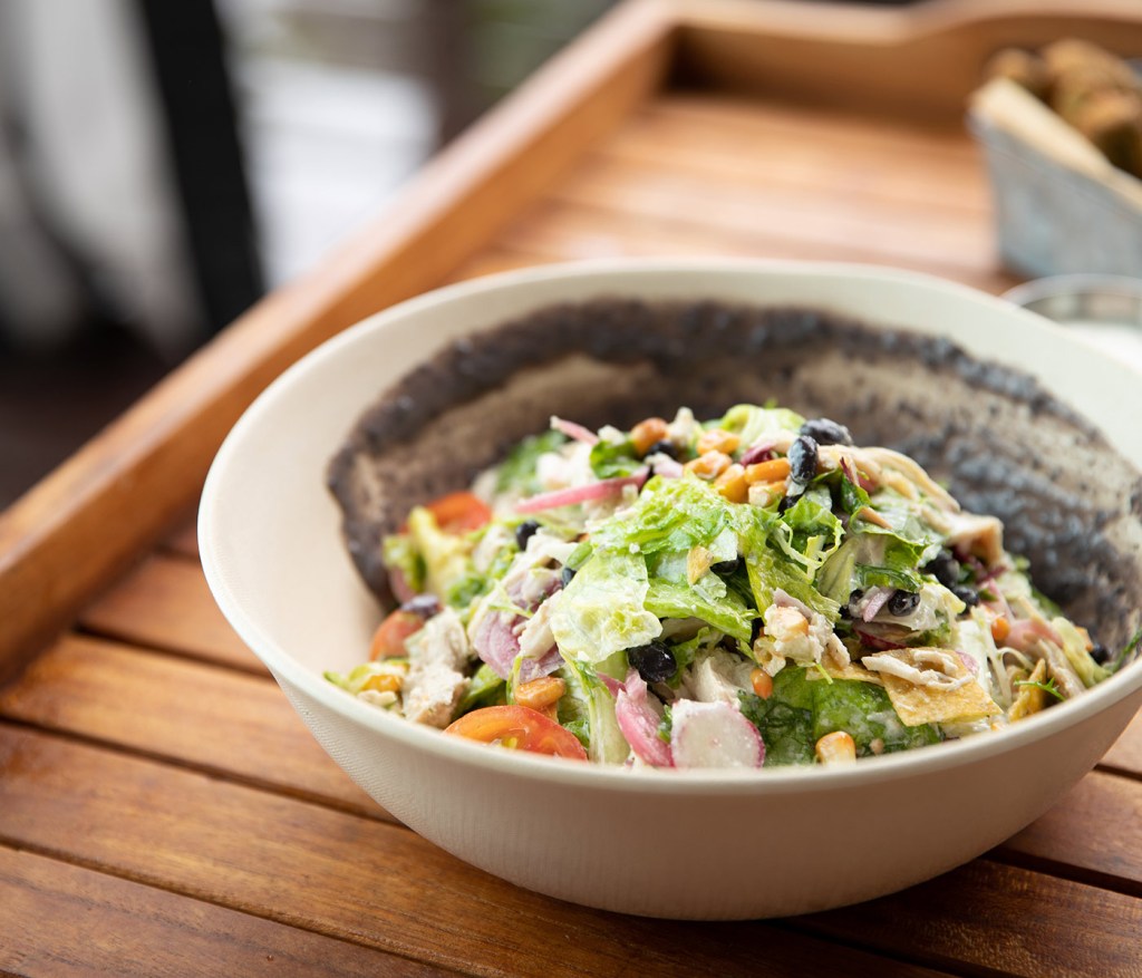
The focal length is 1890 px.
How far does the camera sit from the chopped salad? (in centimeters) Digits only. 40.6
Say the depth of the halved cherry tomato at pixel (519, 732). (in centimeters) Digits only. 41.0
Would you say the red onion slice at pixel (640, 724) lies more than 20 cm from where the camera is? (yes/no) yes
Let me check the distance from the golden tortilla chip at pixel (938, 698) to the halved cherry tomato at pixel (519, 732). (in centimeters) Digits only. 9.0
